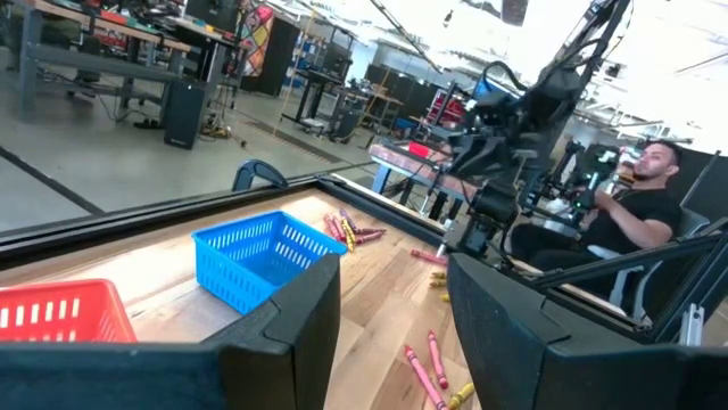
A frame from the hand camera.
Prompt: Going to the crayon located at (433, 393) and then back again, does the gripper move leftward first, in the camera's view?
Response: no

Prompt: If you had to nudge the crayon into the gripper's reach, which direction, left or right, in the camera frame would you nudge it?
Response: left

